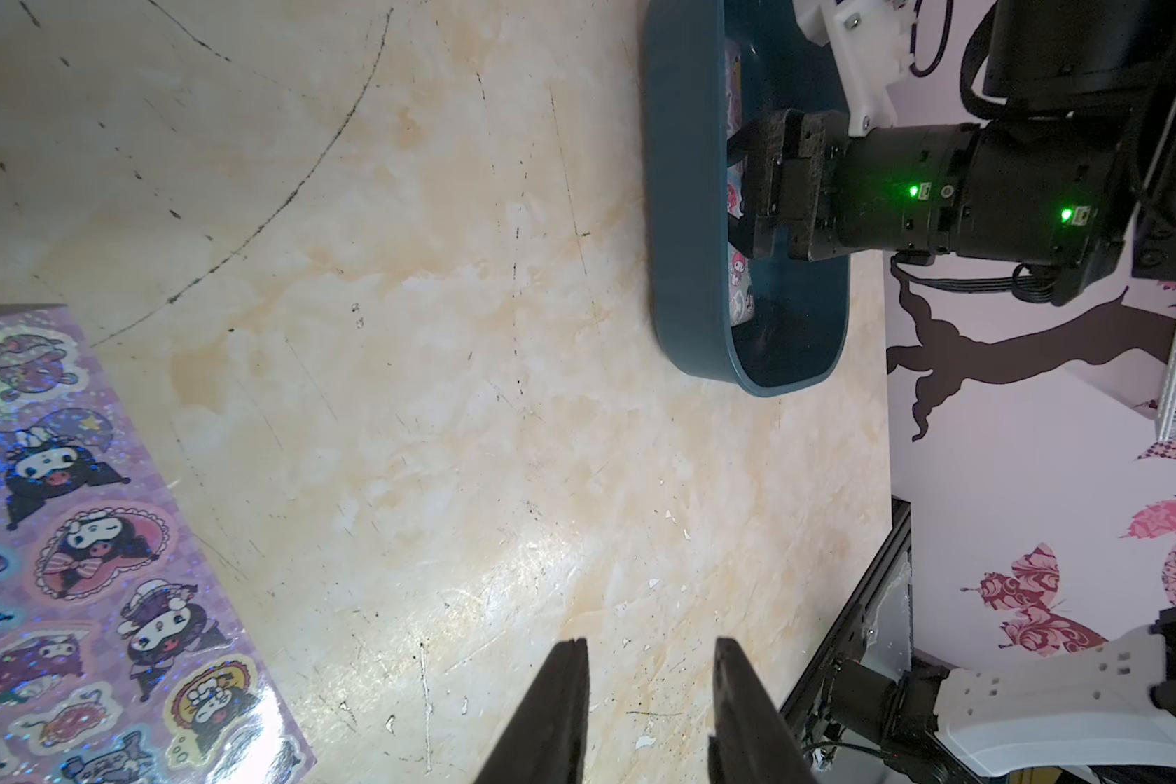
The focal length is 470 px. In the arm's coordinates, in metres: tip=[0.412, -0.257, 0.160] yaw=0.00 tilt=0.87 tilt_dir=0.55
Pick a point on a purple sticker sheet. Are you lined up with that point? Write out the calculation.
Purple sticker sheet: at (133, 733)
Going straight down, the gripper lands at: (397, 519)
Gap right in the image ≈ -0.078 m
Gap up in the image ≈ -0.047 m
Image right, in the arm's axes = (cos(yaw), sin(yaw)) = (cos(0.00), sin(0.00)) = (1.000, 0.000)
Image up, in the arm's axes = (-sin(yaw), cos(yaw)) = (0.000, 1.000)
Move = gap right * image right + gap up * image up = -0.078 * (1.000, 0.000) + (-0.047) * (0.000, 1.000) = (-0.078, -0.047) m
New position = tip + move = (0.412, -0.257) + (-0.078, -0.047) = (0.334, -0.304) m
Length of the move = sqrt((-0.078)^2 + (-0.047)^2) = 0.091 m
Lined up (within 0.02 m)? 0.091 >= 0.02, so no
